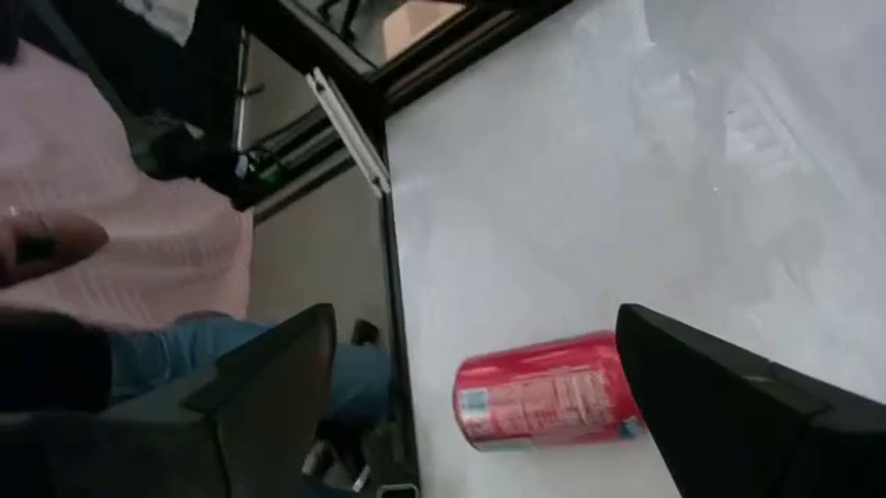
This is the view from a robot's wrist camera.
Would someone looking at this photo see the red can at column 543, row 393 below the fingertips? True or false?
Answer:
true
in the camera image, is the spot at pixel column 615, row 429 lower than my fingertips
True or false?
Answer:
true
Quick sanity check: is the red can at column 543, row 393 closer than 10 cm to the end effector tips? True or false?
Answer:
false
